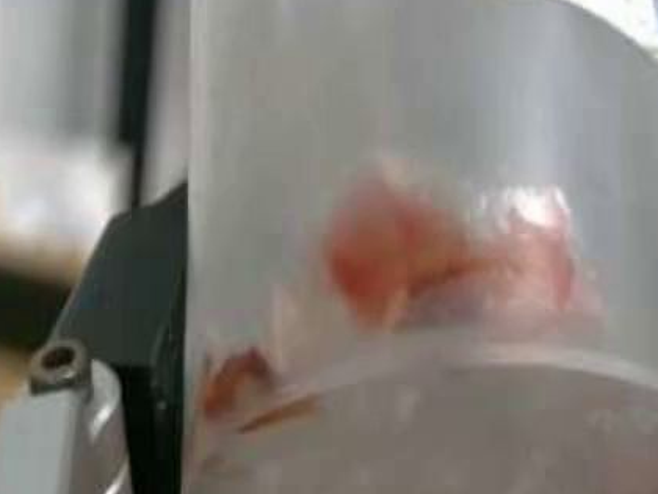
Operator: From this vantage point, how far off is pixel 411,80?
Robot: ~79 mm
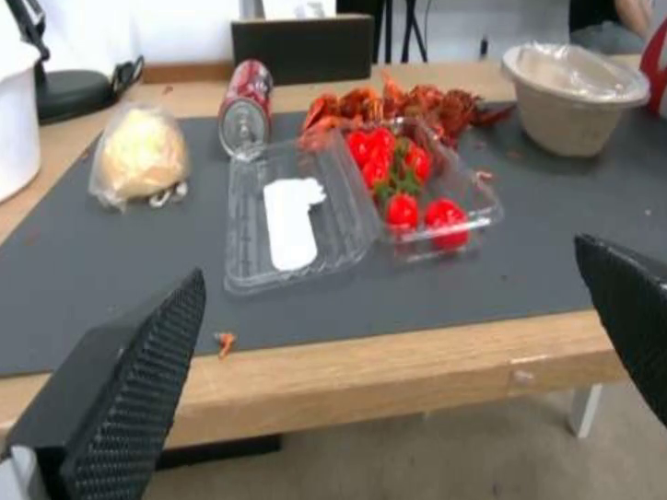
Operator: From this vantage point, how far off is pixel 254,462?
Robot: ~1172 mm
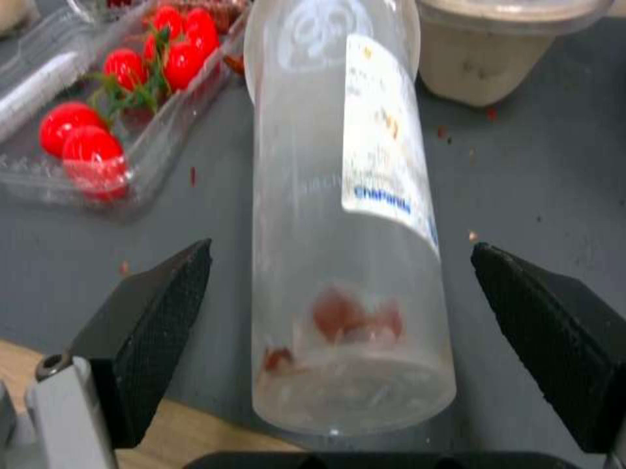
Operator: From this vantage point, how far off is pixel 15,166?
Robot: ~180 mm
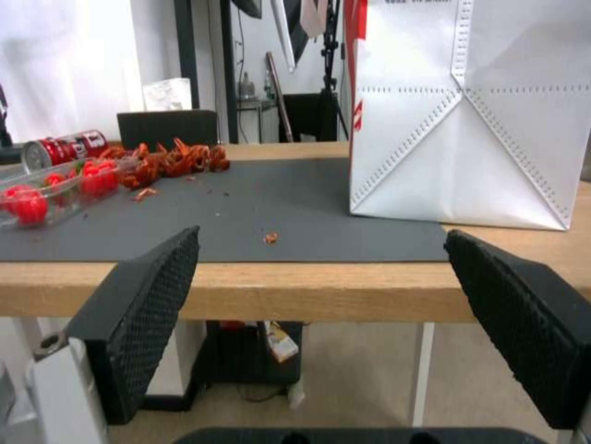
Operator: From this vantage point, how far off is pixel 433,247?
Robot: ~248 mm
